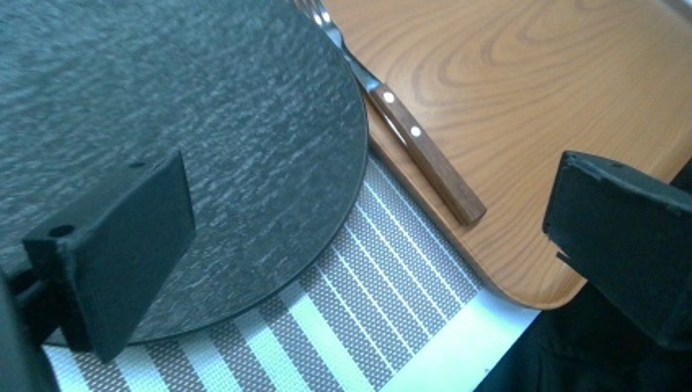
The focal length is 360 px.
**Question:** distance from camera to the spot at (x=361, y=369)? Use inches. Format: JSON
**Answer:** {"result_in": 6.3}

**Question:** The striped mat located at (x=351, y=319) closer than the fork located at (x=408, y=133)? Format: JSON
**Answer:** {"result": true}

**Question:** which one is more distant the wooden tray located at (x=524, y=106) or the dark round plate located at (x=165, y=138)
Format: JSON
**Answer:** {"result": "wooden tray"}

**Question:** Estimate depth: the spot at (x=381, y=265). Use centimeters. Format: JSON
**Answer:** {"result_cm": 18.4}

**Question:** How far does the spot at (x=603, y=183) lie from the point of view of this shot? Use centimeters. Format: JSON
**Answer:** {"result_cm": 7.3}

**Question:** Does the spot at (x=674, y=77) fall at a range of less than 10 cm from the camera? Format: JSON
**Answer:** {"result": false}

